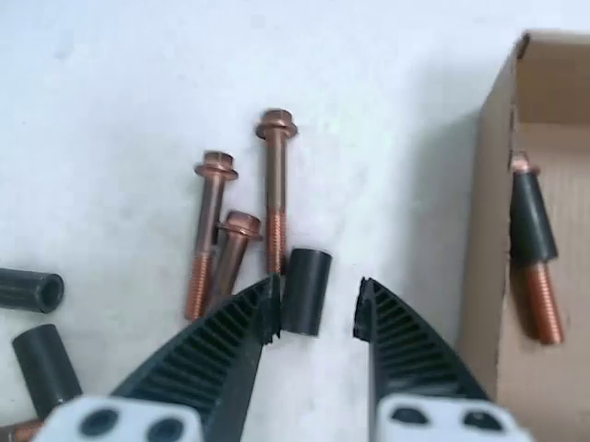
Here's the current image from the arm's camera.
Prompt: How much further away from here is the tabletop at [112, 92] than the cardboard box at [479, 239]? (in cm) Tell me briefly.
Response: Looks like 5.3 cm.

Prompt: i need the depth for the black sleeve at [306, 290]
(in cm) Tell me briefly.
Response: Roughly 17.2 cm from the viewpoint.

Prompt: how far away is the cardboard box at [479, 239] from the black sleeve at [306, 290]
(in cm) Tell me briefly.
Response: roughly 7.2 cm

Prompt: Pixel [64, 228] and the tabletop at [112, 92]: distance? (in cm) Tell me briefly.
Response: Estimated: 7.5 cm.

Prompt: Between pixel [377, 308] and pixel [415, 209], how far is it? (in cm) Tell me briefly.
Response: ~8.4 cm

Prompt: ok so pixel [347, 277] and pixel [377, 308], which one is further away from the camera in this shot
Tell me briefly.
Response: It would be pixel [347, 277].

